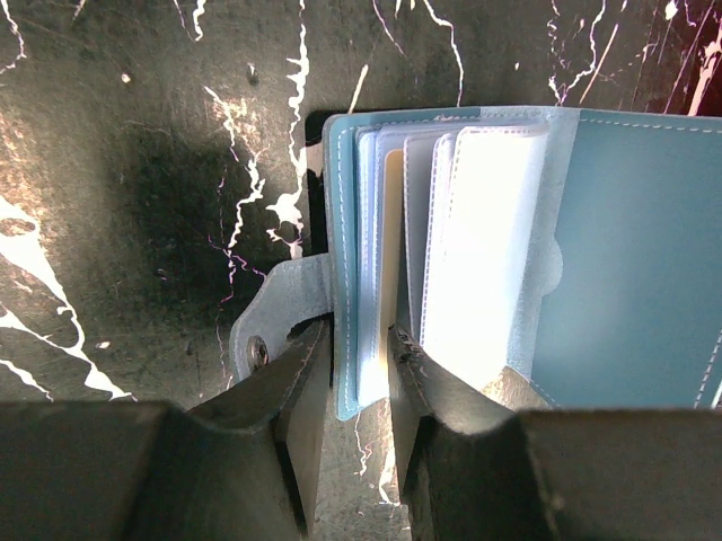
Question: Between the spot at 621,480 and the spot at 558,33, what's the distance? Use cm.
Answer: The segment joining the spot at 621,480 and the spot at 558,33 has a length of 15.9 cm.

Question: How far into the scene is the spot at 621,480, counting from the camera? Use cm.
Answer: The spot at 621,480 lies at roughly 3.1 cm from the camera.

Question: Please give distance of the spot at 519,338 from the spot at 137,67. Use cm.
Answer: Straight-line distance, the spot at 519,338 to the spot at 137,67: 15.6 cm.

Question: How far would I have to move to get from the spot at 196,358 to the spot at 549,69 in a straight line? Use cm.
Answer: The spot at 549,69 lies at a distance from the spot at 196,358 of about 15.3 cm.

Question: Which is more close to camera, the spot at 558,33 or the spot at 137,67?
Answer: The nearer to the camera, of the spot at 558,33 and the spot at 137,67, is the spot at 137,67.

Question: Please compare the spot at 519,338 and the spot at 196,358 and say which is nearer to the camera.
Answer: Between the spot at 196,358 and the spot at 519,338, the nearer to the camera turns out to be the spot at 196,358.

